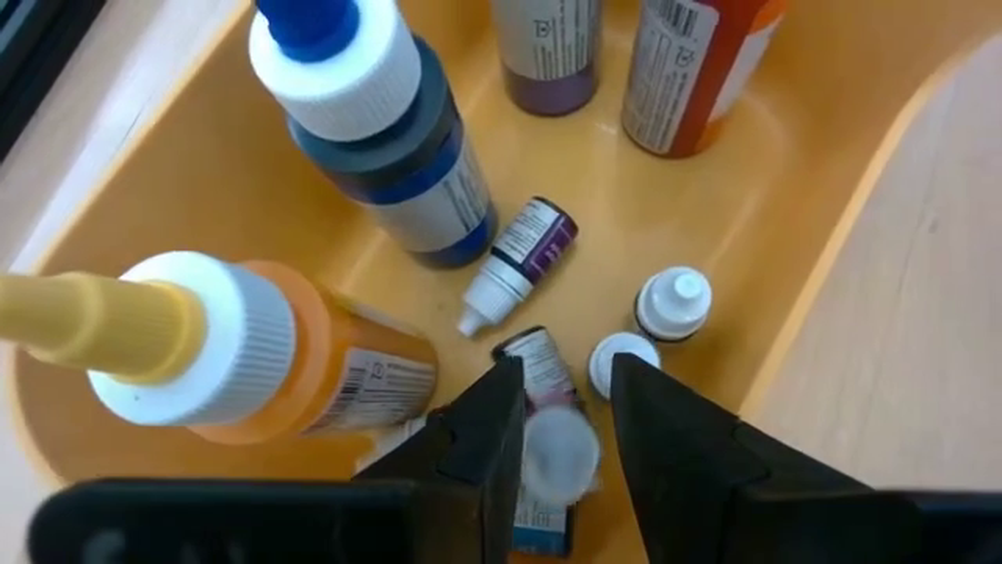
**Question:** Assuming the axes x right, y down, z forward, what is the location of the little white-capped vial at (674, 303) in m relative to the camera?
**Answer:** [0.041, 0.004, 0.123]

**Question:** Could you estimate the x, y, z coordinates of the orange bottle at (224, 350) relative to the camera? I'd like them in m, and the axes are x right, y down, z forward.
**Answer:** [-0.042, 0.009, 0.075]

